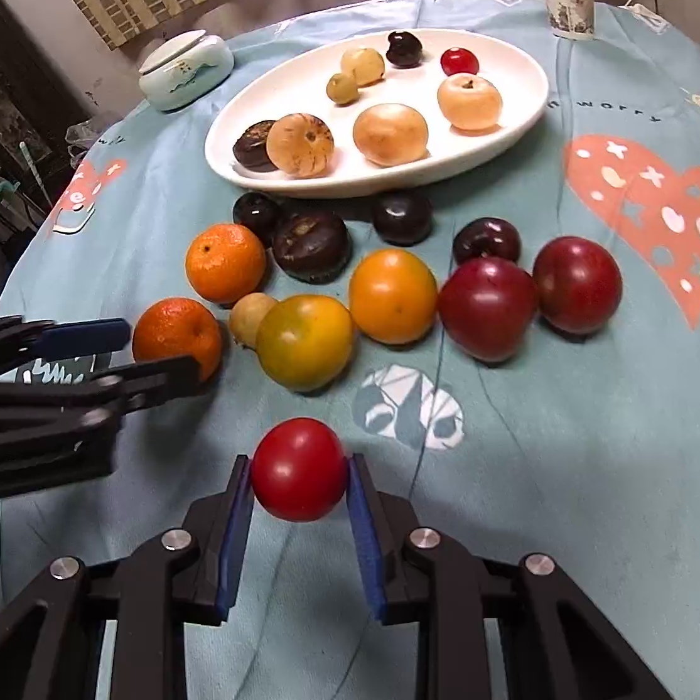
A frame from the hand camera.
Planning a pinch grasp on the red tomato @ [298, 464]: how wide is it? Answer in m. 0.029
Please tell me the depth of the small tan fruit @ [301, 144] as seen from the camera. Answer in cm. 19.7
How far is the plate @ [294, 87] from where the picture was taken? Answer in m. 0.288
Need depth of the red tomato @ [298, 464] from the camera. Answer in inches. 4.2
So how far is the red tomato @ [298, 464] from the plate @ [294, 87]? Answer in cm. 34.0
